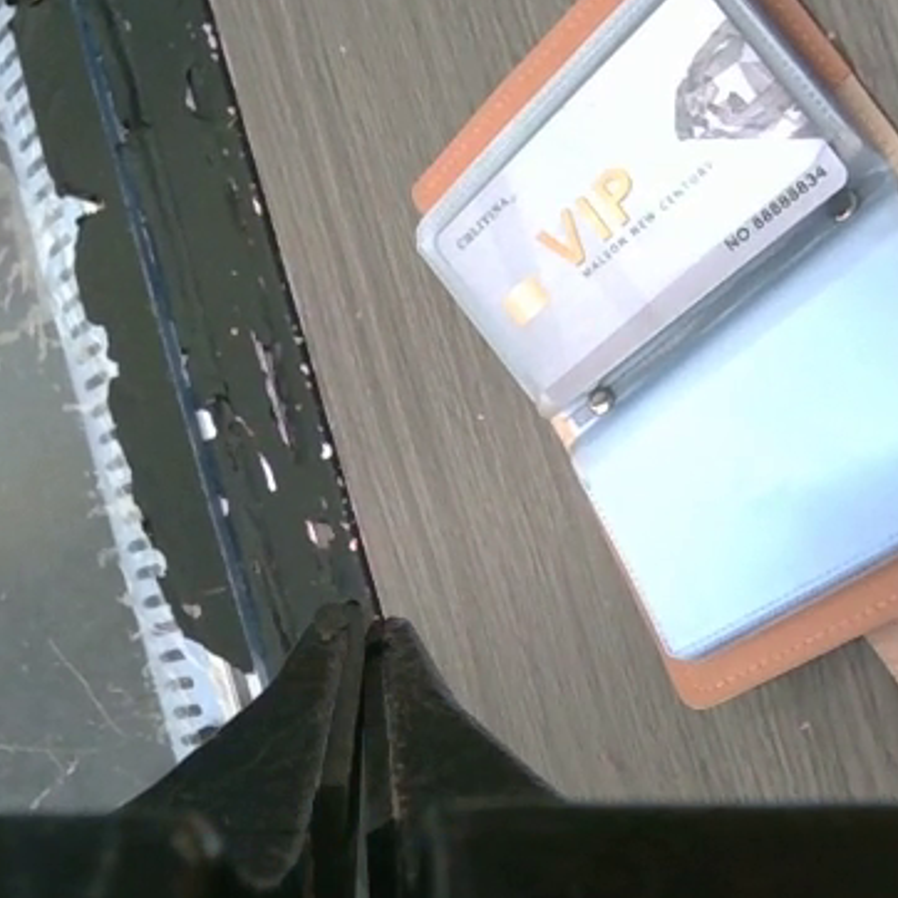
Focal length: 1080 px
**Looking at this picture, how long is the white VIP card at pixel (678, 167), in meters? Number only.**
0.09

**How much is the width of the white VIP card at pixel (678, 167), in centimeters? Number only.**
5

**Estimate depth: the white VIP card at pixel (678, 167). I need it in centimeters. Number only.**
23

